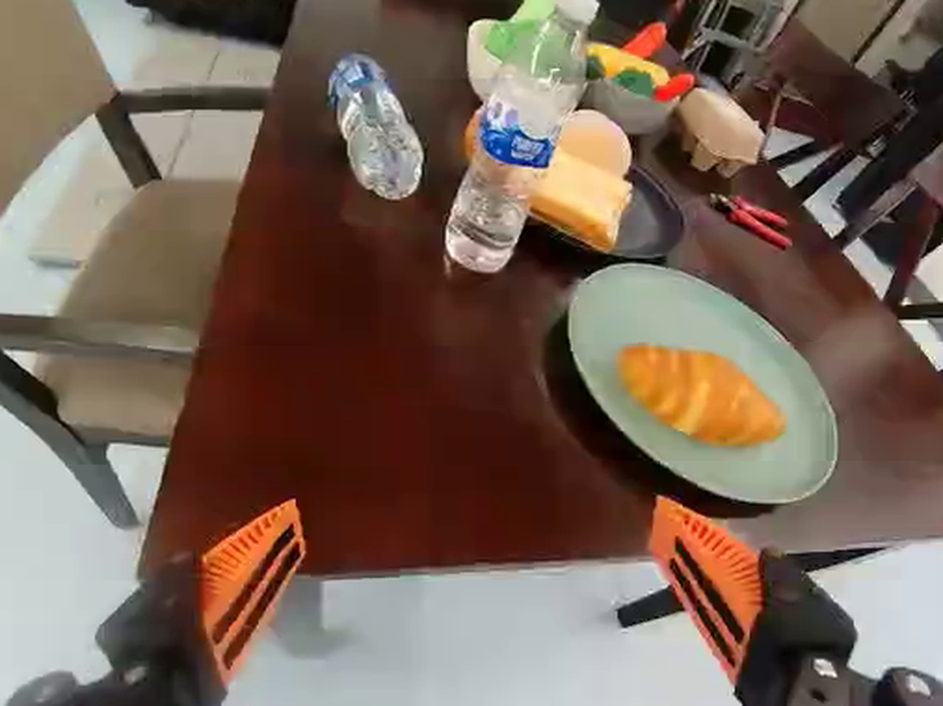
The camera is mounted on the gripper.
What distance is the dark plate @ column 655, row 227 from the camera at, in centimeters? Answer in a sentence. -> The dark plate @ column 655, row 227 is at a depth of 52.2 centimeters.
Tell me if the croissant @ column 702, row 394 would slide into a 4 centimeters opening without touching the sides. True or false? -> false
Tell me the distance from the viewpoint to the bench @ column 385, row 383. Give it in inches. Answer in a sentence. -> From the lens, the bench @ column 385, row 383 is about 11.9 inches away.
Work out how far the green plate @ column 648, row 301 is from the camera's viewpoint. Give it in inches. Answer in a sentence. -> Along the camera's viewing axis, the green plate @ column 648, row 301 is 16.8 inches out.
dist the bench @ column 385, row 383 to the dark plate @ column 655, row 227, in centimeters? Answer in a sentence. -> Between the bench @ column 385, row 383 and the dark plate @ column 655, row 227, the distance is 40.2 centimeters.
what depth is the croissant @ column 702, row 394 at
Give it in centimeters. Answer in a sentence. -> The z-distance from the camera to the croissant @ column 702, row 394 is 33.5 centimeters.
